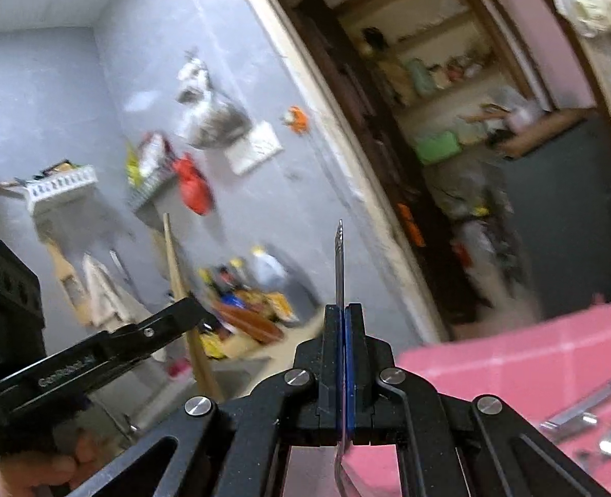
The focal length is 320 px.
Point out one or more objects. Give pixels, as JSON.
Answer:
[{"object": "chopsticks", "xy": [177, 286]}, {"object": "metal peeler", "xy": [606, 388]}, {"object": "thin metal spoon", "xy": [340, 267]}]

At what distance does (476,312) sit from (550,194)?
939 mm

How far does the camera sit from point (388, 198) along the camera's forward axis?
82.0 cm

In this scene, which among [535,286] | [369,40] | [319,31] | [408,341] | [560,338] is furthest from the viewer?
[369,40]

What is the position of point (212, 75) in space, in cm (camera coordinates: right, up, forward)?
(-28.6, 50.1, 80.8)

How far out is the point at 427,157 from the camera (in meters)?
1.653

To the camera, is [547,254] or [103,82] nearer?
[547,254]

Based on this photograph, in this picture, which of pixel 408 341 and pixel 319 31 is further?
pixel 319 31

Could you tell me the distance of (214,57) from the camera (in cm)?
78.2

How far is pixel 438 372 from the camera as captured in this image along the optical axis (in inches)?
16.49

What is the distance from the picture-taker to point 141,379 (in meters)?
0.876

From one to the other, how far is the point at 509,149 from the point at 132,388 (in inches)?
59.88

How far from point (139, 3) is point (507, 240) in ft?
6.645

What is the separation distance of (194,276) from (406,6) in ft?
6.379

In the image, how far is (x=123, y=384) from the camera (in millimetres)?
820

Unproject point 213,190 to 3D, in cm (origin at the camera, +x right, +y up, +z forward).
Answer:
(-29.1, 17.9, 96.1)

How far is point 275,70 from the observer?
0.727 metres

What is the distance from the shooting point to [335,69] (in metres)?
1.388
